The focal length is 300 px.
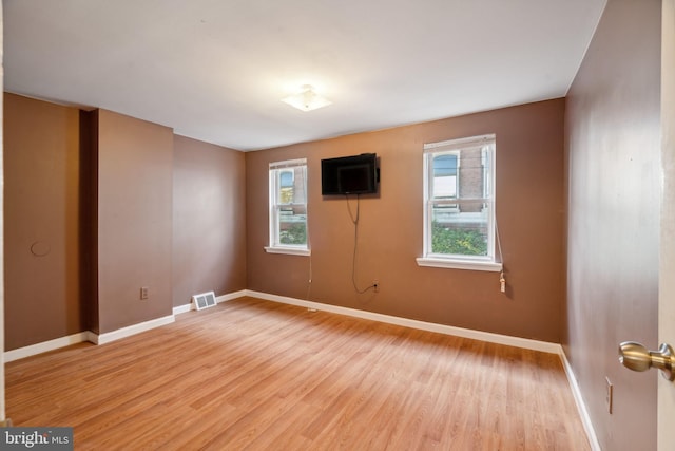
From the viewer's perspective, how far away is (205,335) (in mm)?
3266

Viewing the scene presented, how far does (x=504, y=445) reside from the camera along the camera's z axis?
1.72 m

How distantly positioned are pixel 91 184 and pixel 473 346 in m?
4.17

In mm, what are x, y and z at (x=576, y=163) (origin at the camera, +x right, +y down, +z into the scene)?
(1737, -452, 2201)

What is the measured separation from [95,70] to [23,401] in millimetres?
2406

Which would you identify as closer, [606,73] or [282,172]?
[606,73]

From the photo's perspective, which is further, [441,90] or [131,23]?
[441,90]

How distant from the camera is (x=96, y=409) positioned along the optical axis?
79.4 inches

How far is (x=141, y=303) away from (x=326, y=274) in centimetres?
218

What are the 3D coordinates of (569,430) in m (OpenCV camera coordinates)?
(1.40, 1.24, 1.83)

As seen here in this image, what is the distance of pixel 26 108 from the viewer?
273cm

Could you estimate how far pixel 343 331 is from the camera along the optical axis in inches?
134

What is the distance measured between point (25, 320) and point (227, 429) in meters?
2.39

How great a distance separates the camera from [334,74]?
2.32 m

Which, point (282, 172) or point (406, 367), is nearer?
point (406, 367)

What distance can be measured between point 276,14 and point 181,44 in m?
0.71

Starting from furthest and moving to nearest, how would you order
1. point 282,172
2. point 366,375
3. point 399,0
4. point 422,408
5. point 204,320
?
point 282,172, point 204,320, point 366,375, point 422,408, point 399,0

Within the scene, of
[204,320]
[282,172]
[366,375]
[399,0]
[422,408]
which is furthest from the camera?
[282,172]

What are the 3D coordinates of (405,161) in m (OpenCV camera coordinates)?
(0.79, -0.75, 3.52)

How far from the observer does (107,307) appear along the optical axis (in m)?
3.09

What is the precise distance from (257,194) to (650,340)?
4.50m

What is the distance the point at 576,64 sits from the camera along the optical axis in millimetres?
2145

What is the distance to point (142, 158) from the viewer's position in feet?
11.1
